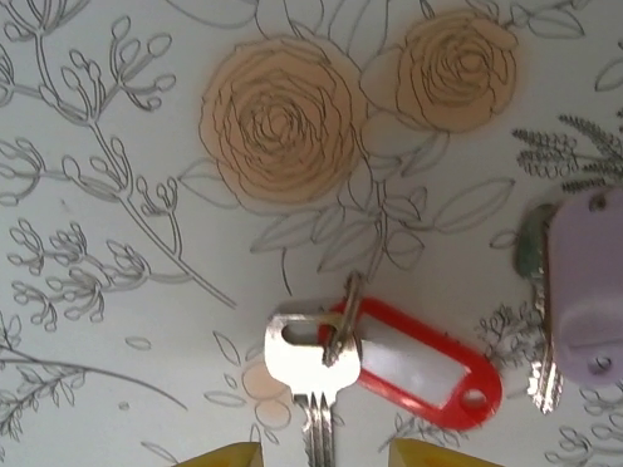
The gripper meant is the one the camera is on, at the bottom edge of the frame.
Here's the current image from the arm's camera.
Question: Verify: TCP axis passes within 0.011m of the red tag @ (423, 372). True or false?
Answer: False.

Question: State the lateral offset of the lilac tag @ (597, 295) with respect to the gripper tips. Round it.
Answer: 0.06m to the right.

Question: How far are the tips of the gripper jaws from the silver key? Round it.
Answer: 0.04m.

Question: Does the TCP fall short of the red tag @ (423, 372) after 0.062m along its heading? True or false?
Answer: False.

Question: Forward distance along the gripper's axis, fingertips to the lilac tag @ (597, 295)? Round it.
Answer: 0.03m.

